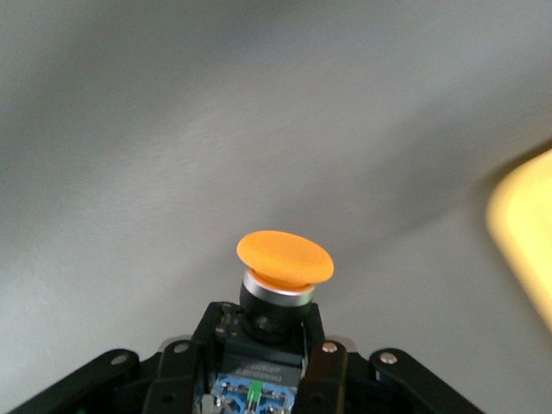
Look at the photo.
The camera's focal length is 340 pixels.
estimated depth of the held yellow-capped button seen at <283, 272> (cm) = 12.0
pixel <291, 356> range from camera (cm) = 12.5
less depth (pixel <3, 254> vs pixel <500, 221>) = pixel <500, 221>
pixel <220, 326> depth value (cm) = 13.5
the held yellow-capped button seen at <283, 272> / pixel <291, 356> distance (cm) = 3.3
